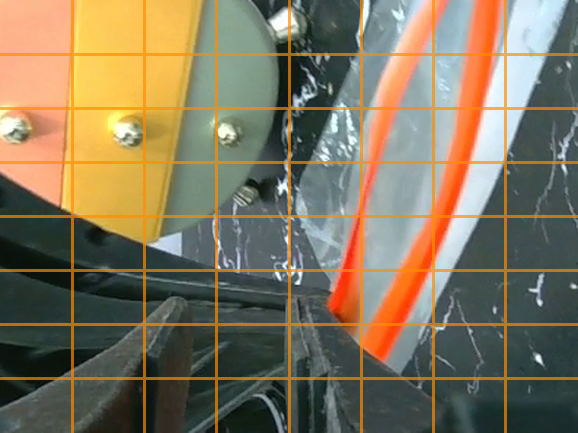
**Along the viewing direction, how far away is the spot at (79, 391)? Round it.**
It's roughly 9 cm from the lens.

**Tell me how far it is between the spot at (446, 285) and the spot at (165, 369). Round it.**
27 cm or so.

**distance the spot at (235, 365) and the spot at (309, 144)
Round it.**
approx 31 cm

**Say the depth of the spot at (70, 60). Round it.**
Roughly 40 cm from the viewpoint.

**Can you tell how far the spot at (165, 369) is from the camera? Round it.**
13 cm from the camera.

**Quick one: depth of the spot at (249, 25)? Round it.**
That's 44 cm.

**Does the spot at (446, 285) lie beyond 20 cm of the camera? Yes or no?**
yes

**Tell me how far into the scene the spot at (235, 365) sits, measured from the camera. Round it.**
20 cm or so.

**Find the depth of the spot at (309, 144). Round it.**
I'd estimate 49 cm.

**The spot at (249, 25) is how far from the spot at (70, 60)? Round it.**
12 cm or so.

